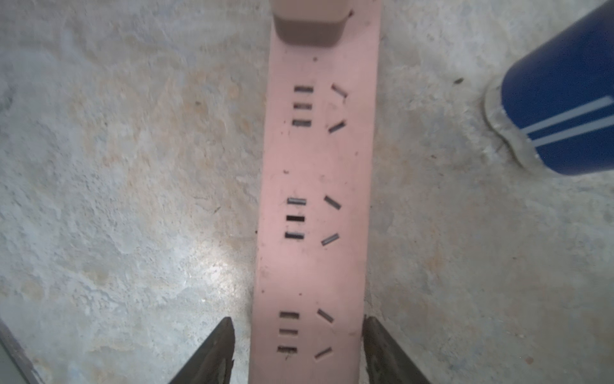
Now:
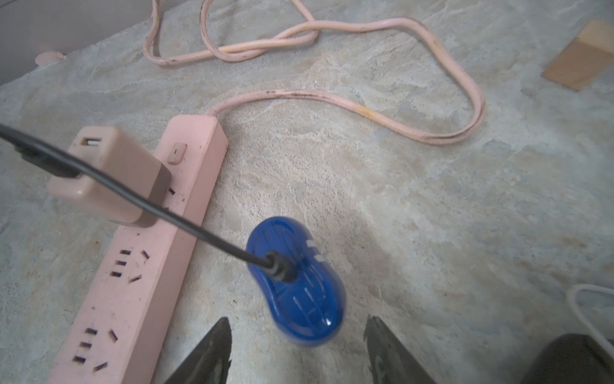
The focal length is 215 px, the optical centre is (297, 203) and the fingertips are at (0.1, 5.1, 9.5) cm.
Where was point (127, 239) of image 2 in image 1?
[298, 68]
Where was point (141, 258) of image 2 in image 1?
[336, 96]
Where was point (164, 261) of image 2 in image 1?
[374, 99]
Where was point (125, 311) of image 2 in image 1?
[340, 171]
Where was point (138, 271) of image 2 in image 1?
[339, 116]
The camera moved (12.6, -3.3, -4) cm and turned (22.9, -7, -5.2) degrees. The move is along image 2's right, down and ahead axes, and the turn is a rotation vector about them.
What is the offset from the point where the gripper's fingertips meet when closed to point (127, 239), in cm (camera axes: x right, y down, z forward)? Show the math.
Same point in image 1: (298, 68)
Lens distortion: small
Without the rotation = (298, 68) rotated by (-22.9, 7, 5.2) degrees = (330, 169)
Parallax in x = 330 − 127 = 203 px
Pixels from centre = 330 − 297 = 33 px
Depth = (focal length × move right − pixels from centre × move ahead) ÷ parallax = (215 × 12.6 − 33 × (-4)) ÷ 203 = (2709 − (-132)) ÷ 203 = 2841 ÷ 203 = 14.0 cm
Right of the camera ≈ -11.1 cm
Down from the camera ≈ 2.1 cm
From the fingertips = (right, down, depth) − fingertips = (-11.1, 2.1, 14.0) − (0.1, 5.1, 9.5) = (-11.2, -3.0, 4.5) cm
Between the fingers? no
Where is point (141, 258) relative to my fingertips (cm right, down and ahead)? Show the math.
Same point in image 1: (336, 96)
Lens distortion: small
Without the rotation = (336, 96) rotated by (-22.9, 7, 5.2) degrees = (364, 193)
Parallax in x = 364 − 141 = 223 px
Pixels from centre = 364 − 297 = 67 px
Depth = (focal length × move right − pixels from centre × move ahead) ÷ parallax = (215 × 12.6 − 67 × (-4)) ÷ 223 = (2709 − (-268)) ÷ 223 = 2977 ÷ 223 = 13.3 cm
Right of the camera ≈ -9.6 cm
Down from the camera ≈ 3.2 cm
From the fingertips = (right, down, depth) − fingertips = (-9.6, 3.2, 13.3) − (0.1, 5.1, 9.5) = (-9.7, -1.9, 3.8) cm
Between the fingers? no
